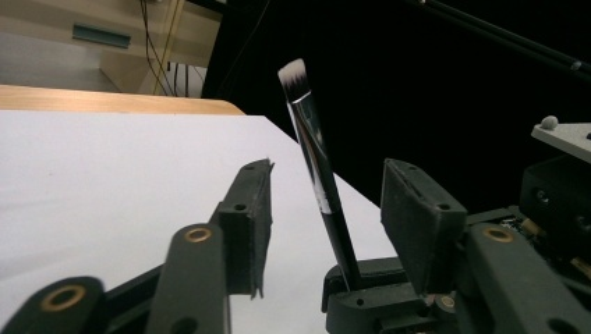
**Give me the range from the camera to the point at 85,178.
(A) 16.3 centimeters
(B) 27.4 centimeters**
B

**Is the separation between the point at 566,196 and the camera under 8 centimeters?
(A) Yes
(B) No**
B

**Report the point-to-point distance between the point at 566,196 and the point at 255,52.
(A) 82.0 centimeters
(B) 449.8 centimeters
(C) 255.1 centimeters
(D) 144.6 centimeters**
D

